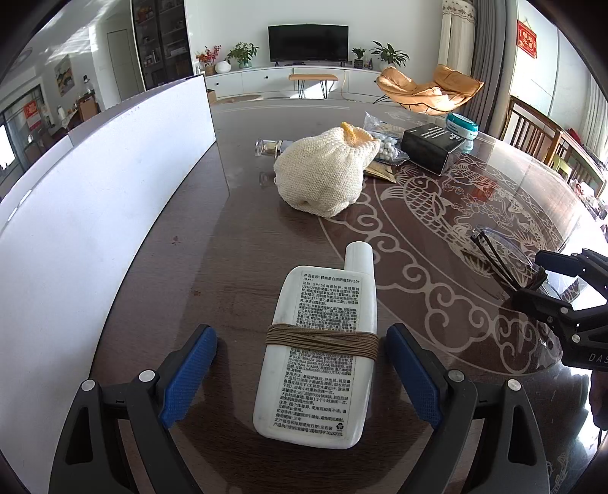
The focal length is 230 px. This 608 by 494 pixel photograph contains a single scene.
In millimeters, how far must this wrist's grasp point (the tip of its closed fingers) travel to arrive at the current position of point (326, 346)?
36

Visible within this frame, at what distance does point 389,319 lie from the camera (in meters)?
0.123

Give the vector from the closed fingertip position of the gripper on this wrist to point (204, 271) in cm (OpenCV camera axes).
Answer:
(-6.2, -2.9, 1.6)

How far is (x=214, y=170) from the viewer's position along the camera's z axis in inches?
8.92

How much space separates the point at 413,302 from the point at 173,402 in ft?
0.437

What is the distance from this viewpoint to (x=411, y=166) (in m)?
0.229

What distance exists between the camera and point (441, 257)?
0.490 ft

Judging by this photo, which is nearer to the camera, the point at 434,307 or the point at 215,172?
the point at 434,307

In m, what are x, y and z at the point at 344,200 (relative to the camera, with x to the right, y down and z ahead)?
(0.032, -0.044, 0.158)

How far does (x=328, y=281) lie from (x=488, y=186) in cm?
27.8

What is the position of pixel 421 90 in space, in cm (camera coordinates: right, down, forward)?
(90.2, -126.7, 118.6)

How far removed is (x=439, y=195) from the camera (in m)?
0.195

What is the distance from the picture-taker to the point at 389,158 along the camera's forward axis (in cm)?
21.4

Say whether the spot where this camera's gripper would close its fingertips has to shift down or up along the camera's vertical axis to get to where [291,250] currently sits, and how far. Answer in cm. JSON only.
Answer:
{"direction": "up", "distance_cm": 4.3}

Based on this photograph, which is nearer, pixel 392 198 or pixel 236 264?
pixel 236 264

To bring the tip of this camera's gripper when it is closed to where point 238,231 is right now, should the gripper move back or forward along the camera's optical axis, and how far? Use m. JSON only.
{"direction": "forward", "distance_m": 0.038}

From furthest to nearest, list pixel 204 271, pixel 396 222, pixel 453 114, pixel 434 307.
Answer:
pixel 453 114, pixel 396 222, pixel 204 271, pixel 434 307

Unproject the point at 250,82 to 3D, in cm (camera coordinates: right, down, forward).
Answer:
(-54.5, -209.7, 207.1)

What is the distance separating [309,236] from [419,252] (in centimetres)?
8.1

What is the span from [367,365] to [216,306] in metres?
0.089

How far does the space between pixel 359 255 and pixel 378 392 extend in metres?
0.074

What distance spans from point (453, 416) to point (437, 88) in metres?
1.874

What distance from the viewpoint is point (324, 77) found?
181.6 cm

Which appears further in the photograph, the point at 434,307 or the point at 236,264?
the point at 236,264

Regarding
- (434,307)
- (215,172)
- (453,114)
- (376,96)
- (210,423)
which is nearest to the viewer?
(210,423)

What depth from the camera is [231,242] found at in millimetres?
161

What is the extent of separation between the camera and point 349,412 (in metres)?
0.079
